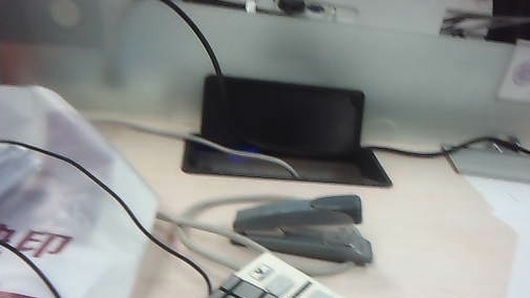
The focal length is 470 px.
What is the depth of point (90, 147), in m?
0.44
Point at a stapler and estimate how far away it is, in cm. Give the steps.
Location: (303, 228)
Opposite edges: (235, 230), (357, 230)
Size in the image = 357 − 235 = 122 px
Actual size ≈ 12.2 cm
Distance = focal length × actual size / size in the image = 470 × 12.2 / 122 = 47.0 cm
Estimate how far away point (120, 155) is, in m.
0.44
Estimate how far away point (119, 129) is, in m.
0.63
